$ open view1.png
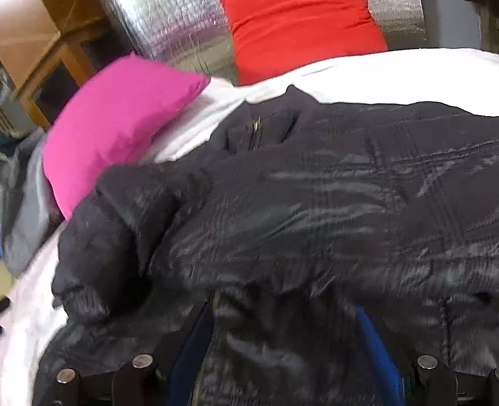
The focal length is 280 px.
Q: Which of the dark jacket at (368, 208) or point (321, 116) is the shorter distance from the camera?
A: Pretty sure it's the dark jacket at (368, 208).
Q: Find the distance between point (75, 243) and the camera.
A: Depth: 24 centimeters.
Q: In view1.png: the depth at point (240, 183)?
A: The camera is 28 centimeters from point (240, 183).
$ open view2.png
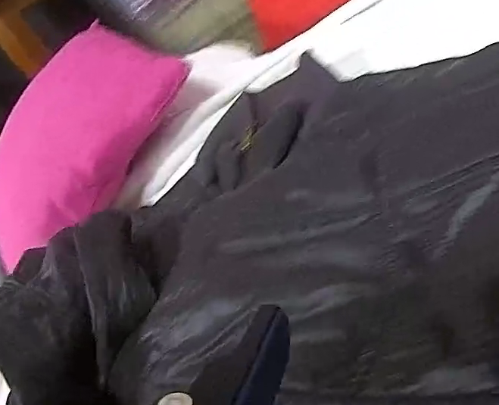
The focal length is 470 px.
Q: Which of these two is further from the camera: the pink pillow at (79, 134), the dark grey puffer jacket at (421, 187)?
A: Looks like the pink pillow.
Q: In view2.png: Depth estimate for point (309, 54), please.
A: Estimated at 44 centimeters.
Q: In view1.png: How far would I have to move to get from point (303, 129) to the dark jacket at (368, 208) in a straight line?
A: About 16 centimeters, straight-line.
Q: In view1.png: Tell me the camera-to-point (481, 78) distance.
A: The camera is 32 centimeters from point (481, 78).
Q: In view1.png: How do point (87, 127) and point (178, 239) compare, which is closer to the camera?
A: Going with point (178, 239).
